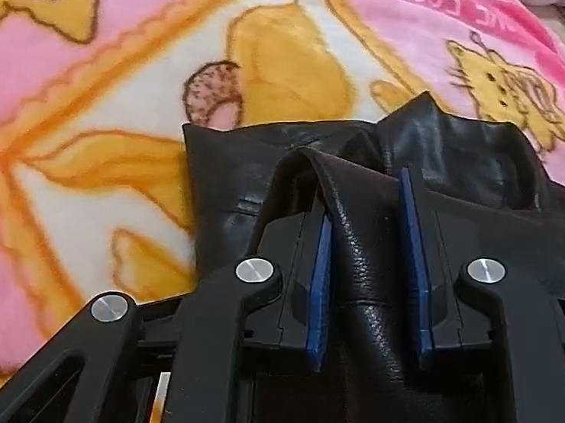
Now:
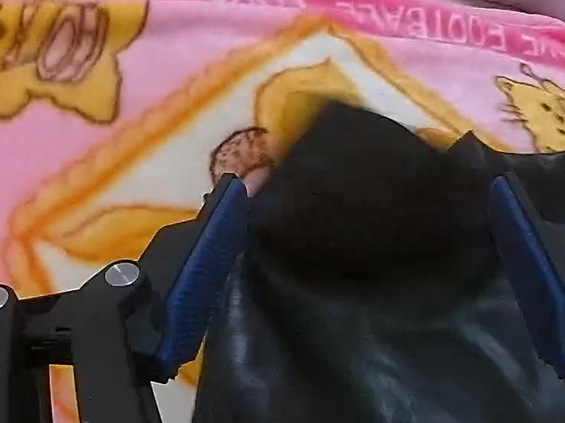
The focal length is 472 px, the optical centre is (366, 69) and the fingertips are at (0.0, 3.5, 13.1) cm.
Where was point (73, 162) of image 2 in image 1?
[52, 82]
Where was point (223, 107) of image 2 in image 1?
[197, 38]
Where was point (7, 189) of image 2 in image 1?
out of view
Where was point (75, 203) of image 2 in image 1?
[53, 125]
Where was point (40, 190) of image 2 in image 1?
[19, 110]
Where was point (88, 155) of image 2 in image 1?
[66, 75]
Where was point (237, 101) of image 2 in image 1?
[210, 33]
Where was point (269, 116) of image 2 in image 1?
[240, 51]
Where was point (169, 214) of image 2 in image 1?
[144, 141]
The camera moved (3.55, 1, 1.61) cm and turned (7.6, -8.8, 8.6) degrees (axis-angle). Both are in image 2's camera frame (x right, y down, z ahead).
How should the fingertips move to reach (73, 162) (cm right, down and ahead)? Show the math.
Same point in image 1: (52, 82)
Lens distortion: large, but it has little effect on this depth
Without the rotation = (52, 82) rotated by (-7.6, 8.8, -8.6) degrees = (152, 180)
Parallax in x = 152 - 73 = 79 px
Pixels from centre = 152 - 366 = -214 px
Depth = (focal length * move right - pixels from centre * move ahead) / parallax = (472 * 3.55 - (-214) * 1.61) / 79 = (1675.6 - (-344.54)) / 79 = 2020.14 / 79 = 25.6 cm
Right of the camera ≈ -18.8 cm
Down from the camera ≈ 6.0 cm
From the fingertips = (right, down, depth) - fingertips = (-18.8, 6.0, 25.6) - (0.0, 3.5, 13.1) = (-18.8, 2.5, 12.5) cm
Between the fingers? no
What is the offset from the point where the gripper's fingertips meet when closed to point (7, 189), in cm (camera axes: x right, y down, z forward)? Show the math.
Same point in image 1: out of view, so can't triangulate
Estimated depth ≈ 21.6 cm
Right of the camera ≈ -21.7 cm
Down from the camera ≈ 7.3 cm
From the fingertips = (right, down, depth) - fingertips = (-21.7, 7.3, 21.6) - (0.0, 3.5, 13.1) = (-21.7, 3.8, 8.5) cm
Between the fingers? no
